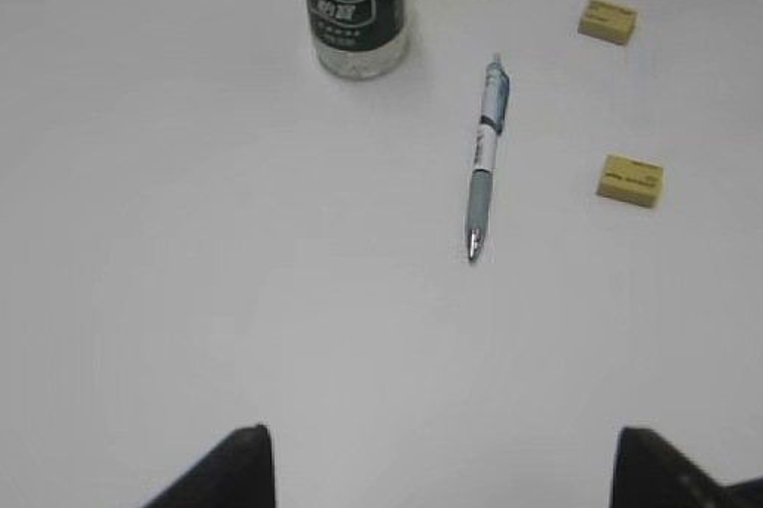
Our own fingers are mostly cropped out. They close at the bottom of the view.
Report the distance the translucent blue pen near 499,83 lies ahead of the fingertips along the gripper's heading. 36cm
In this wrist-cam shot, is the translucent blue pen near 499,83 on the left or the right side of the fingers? right
